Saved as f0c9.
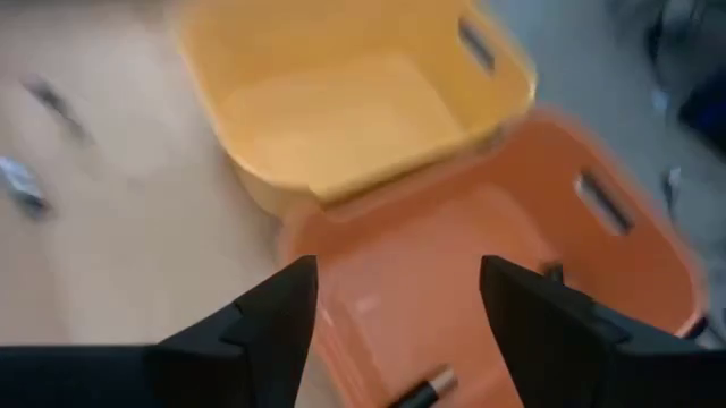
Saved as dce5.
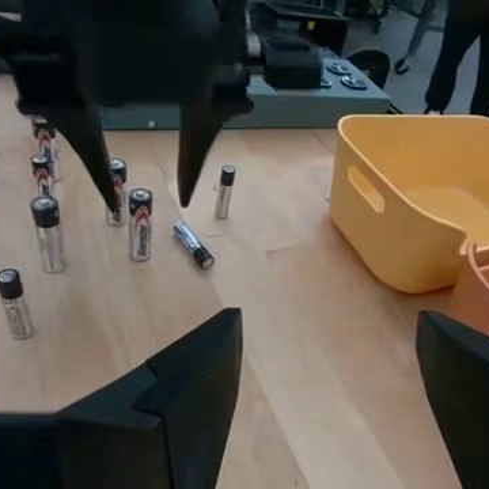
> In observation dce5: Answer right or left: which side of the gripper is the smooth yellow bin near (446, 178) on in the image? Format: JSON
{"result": "right"}
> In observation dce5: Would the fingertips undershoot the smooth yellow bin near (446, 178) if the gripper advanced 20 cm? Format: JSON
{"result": true}
